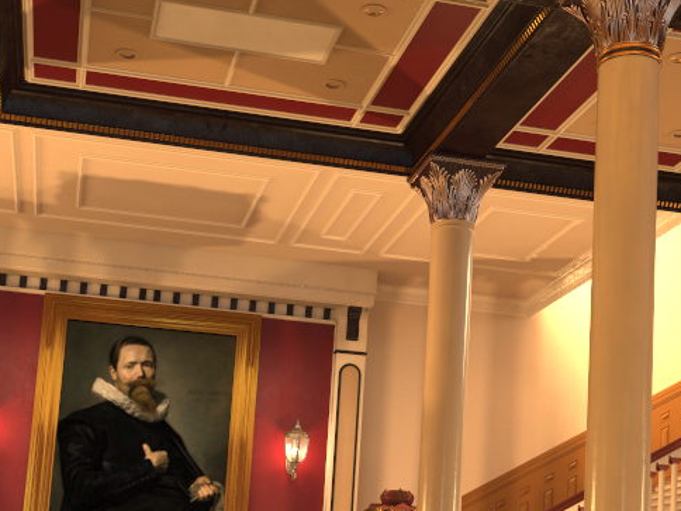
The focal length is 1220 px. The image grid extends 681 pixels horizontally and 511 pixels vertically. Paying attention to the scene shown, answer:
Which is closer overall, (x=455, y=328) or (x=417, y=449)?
(x=455, y=328)

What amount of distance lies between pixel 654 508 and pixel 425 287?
3.93 meters

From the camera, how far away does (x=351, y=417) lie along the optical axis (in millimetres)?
14505

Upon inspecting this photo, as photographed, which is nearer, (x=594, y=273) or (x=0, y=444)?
(x=594, y=273)

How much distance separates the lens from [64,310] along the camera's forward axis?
46.4 ft

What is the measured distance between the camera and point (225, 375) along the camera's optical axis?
14.4 metres

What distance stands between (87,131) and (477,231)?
188 inches

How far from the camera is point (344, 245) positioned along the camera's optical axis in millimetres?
13984

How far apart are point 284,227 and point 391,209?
1.29 m

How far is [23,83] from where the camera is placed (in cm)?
999

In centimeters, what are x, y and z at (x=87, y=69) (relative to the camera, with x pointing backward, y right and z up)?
(-969, -195, 140)

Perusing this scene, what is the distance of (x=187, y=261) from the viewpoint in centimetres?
1429

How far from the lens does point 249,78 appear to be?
9765 mm

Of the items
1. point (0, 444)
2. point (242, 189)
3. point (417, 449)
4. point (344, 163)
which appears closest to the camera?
point (344, 163)

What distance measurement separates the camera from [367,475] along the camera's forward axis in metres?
14.7

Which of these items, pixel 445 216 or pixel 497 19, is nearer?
pixel 497 19

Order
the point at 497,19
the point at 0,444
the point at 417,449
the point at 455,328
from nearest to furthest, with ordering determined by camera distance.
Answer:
the point at 497,19 < the point at 455,328 < the point at 0,444 < the point at 417,449

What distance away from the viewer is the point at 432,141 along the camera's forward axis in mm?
10184

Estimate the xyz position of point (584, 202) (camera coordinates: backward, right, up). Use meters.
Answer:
(-12.31, 2.40, 0.50)

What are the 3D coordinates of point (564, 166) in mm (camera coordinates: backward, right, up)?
(-10989, 1959, 753)

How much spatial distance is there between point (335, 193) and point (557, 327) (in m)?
4.72

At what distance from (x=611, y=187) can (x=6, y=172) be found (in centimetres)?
715

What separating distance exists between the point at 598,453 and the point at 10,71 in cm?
561
